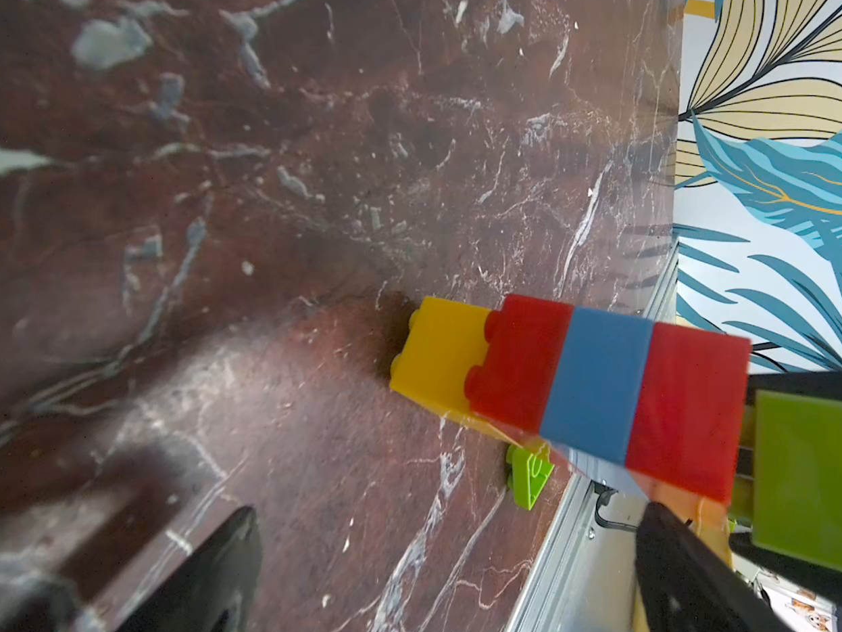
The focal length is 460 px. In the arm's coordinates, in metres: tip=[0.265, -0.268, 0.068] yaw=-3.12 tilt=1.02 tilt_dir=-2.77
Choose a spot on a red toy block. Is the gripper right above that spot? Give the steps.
Red toy block: pixel (682, 448)
Spot straight below the gripper: (288, 445)
Offset right in the picture ≈ 0.025 m
Offset up in the picture ≈ 0.016 m
Picture right, in the arm's axes = (cos(yaw), sin(yaw)) = (cos(-3.12), sin(-3.12)) = (-1.000, -0.022)
Picture up, in the arm's axes = (-sin(yaw), cos(yaw)) = (0.022, -1.000)
Move = offset right × picture right + offset up × picture up = 0.025 × (-1.000, -0.022) + 0.016 × (0.022, -1.000) = (-0.025, -0.017) m
New position = tip + move = (0.265, -0.268) + (-0.025, -0.017) = (0.240, -0.285) m
Length of the move = √((-0.025)² + (-0.017)²) = 0.030 m
Lined up (within 0.02 m)? 0.030 ≥ 0.02, so no
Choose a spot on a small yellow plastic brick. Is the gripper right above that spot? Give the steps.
Small yellow plastic brick: pixel (447, 327)
Spot straight below the gripper: (288, 445)
Offset right in the picture ≈ 0.042 m
Offset up in the picture ≈ 0.024 m
Picture right, in the arm's axes = (cos(yaw), sin(yaw)) = (cos(-3.12), sin(-3.12)) = (-1.000, -0.022)
Picture up, in the arm's axes = (-sin(yaw), cos(yaw)) = (0.022, -1.000)
Move = offset right × picture right + offset up × picture up = 0.042 × (-1.000, -0.022) + 0.024 × (0.022, -1.000) = (-0.041, -0.025) m
New position = tip + move = (0.265, -0.268) + (-0.041, -0.025) = (0.224, -0.293) m
Length of the move = √((-0.041)² + (-0.025)²) = 0.048 m
Lined up (within 0.02 m)? 0.048 ≥ 0.02, so no
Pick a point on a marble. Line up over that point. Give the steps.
Marble: pixel (195, 107)
Spot straight below the gripper: (288, 445)
Offset right in the picture ≈ -0.017 m
Offset up in the picture ≈ 0.080 m
Picture right, in the arm's axes = (cos(yaw), sin(yaw)) = (cos(-3.12), sin(-3.12)) = (-1.000, -0.022)
Picture up, in the arm's axes = (-sin(yaw), cos(yaw)) = (0.022, -1.000)
Move = offset right × picture right + offset up × picture up = -0.017 × (-1.000, -0.022) + 0.080 × (0.022, -1.000) = (0.019, -0.080) m
New position = tip + move = (0.265, -0.268) + (0.019, -0.080) = (0.284, -0.348) m
Length of the move = √(0.019² + (-0.080)²) = 0.082 m
Lined up to begin with (within 0.02 m)? 0.082 ≥ 0.02, so no
